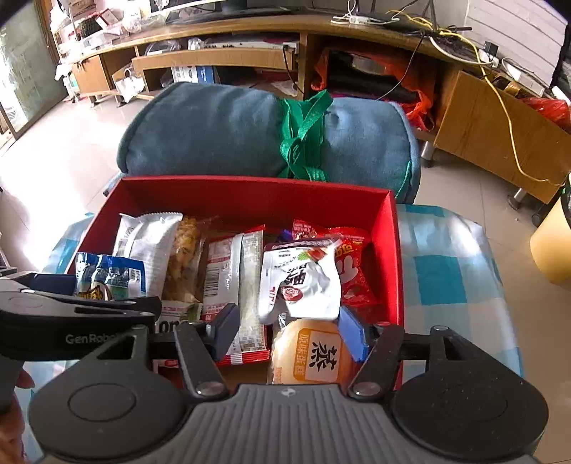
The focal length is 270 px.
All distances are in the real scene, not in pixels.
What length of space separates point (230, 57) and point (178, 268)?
684mm

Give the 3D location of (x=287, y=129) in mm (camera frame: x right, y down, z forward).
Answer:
(0, -134, 279)

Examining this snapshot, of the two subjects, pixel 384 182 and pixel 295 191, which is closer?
pixel 295 191

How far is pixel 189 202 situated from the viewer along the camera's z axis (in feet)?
0.841

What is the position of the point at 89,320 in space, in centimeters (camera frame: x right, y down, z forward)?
(-8.0, 2.9, 8.3)

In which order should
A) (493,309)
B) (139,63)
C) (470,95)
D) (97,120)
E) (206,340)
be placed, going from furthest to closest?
(97,120), (139,63), (470,95), (493,309), (206,340)

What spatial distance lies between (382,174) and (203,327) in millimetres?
243

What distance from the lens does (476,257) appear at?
0.781ft

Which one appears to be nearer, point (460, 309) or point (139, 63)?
point (460, 309)

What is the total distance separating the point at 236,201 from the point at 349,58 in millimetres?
643

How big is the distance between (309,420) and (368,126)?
312 millimetres

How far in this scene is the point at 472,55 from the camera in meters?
0.449

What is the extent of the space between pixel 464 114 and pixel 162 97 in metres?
0.641

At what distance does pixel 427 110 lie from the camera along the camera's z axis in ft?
1.949

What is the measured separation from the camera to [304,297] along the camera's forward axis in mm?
179

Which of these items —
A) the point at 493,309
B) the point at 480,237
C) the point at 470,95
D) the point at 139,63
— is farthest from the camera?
the point at 139,63

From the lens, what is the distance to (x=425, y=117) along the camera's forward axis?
2.016 ft

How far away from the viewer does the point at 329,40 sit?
1.880 feet

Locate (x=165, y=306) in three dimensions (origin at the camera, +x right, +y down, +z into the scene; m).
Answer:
(-0.103, 0.049, 0.203)

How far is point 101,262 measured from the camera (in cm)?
16.4

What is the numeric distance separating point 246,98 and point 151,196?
0.178 meters

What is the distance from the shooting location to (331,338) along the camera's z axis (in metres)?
0.169

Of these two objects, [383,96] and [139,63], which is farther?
[139,63]
